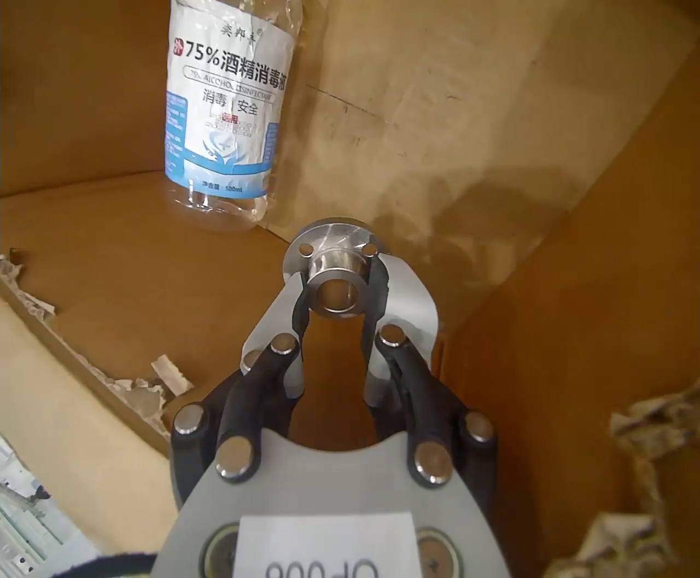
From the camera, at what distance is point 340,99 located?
0.16 metres

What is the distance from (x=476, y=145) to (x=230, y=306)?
164mm

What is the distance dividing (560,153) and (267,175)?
0.17 m

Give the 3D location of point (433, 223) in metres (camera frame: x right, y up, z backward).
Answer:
(0.058, 0.035, -0.165)

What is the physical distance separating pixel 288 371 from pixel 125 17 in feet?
0.77

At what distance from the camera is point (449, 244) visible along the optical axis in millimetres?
166

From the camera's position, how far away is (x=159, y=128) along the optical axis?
0.21 meters

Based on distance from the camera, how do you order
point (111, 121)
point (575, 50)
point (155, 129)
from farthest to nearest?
point (155, 129) → point (111, 121) → point (575, 50)

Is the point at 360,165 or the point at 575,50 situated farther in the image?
the point at 360,165

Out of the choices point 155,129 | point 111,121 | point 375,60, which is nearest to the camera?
point 375,60

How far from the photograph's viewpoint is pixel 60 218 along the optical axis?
0.481 ft

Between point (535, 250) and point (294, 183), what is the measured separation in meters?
0.17

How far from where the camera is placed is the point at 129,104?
0.18m

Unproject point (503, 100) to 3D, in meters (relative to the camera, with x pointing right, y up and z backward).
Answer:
(0.083, 0.091, -0.126)

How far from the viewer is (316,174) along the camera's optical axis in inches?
7.39

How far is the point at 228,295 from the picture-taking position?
6.13 inches

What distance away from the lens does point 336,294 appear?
122 millimetres

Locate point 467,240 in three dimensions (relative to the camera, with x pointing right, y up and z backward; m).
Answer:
(0.078, 0.024, -0.160)

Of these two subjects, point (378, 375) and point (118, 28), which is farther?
point (118, 28)

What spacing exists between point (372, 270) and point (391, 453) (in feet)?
0.23

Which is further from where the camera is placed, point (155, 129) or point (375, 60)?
point (155, 129)

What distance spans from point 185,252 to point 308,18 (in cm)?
16.3

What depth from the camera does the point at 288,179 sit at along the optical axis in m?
0.20
